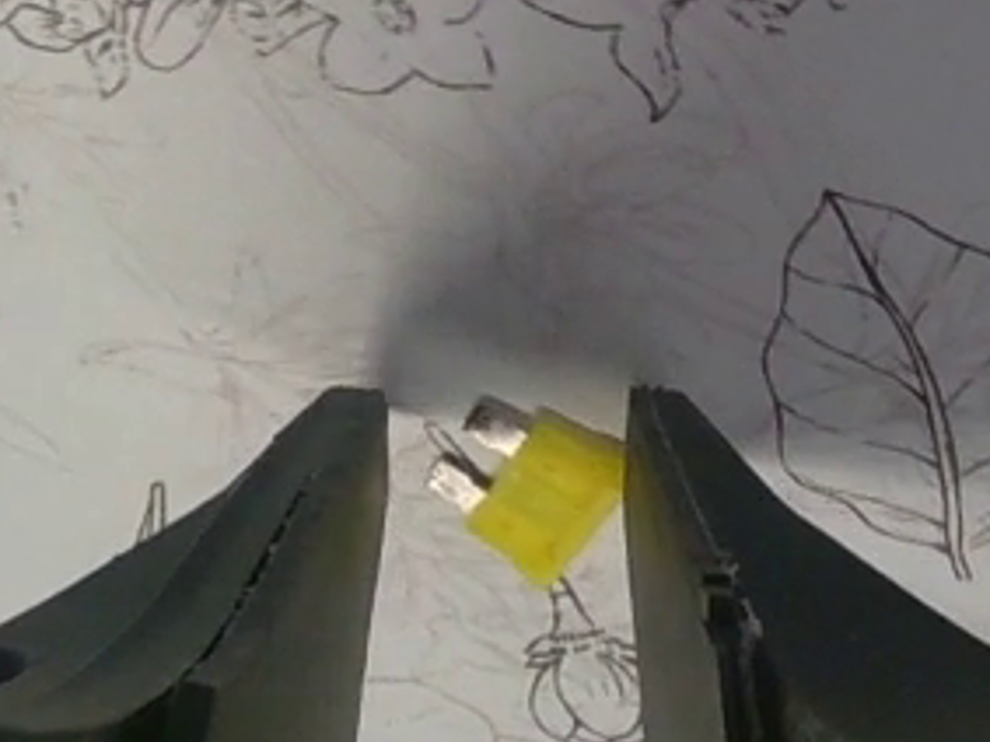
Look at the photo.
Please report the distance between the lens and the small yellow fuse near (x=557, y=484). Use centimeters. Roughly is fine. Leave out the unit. 16
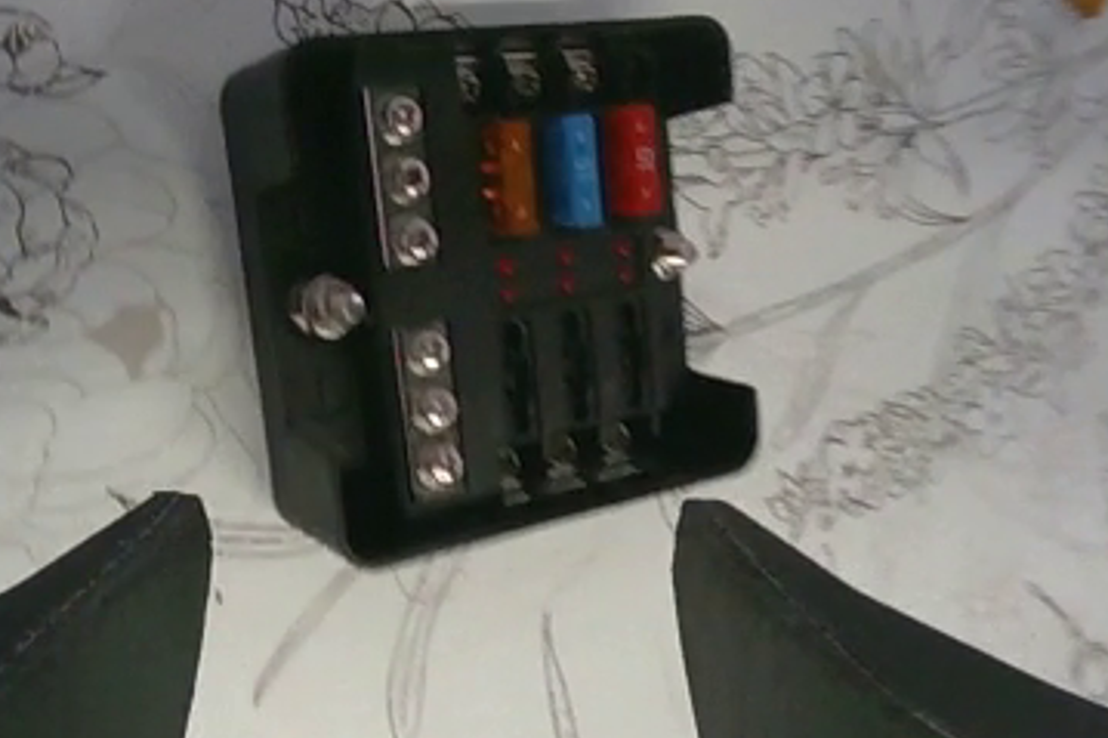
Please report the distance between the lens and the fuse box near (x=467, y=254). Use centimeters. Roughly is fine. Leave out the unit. 21
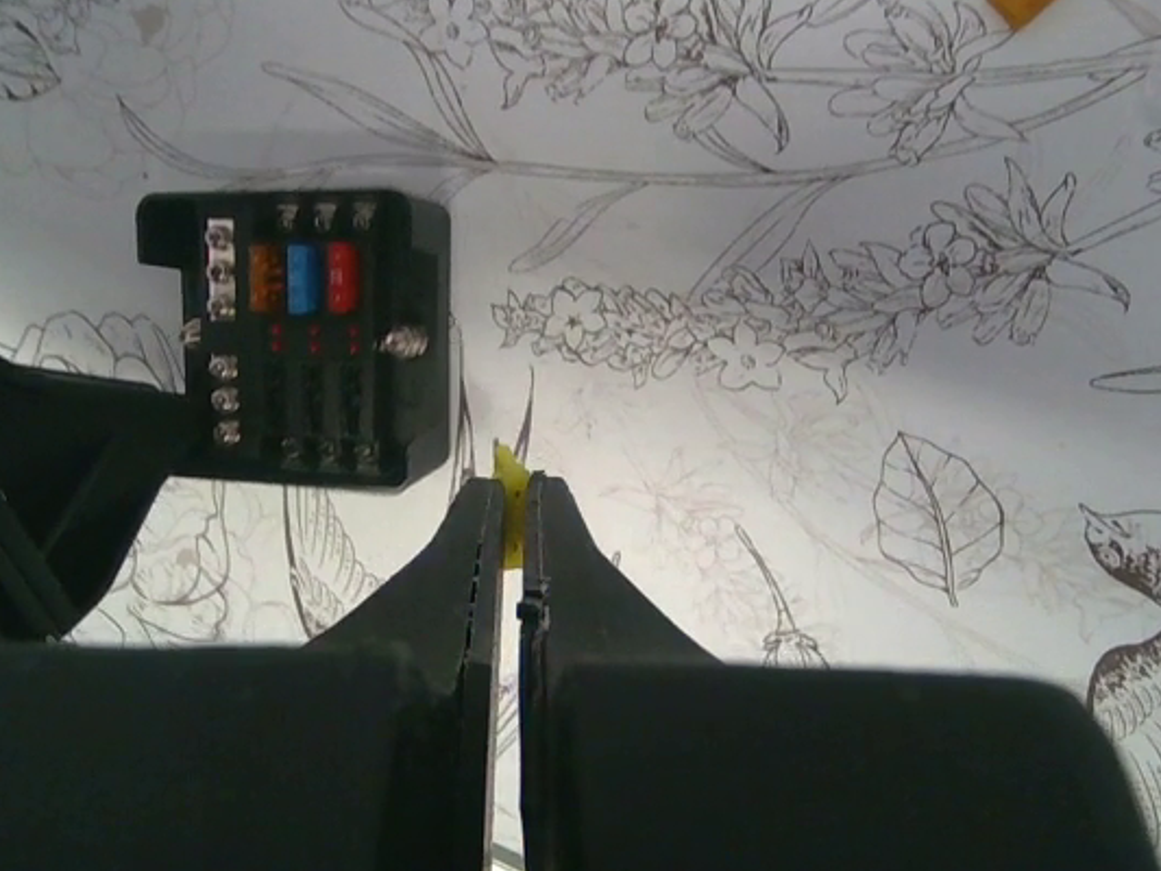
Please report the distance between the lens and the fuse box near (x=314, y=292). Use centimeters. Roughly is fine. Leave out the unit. 24
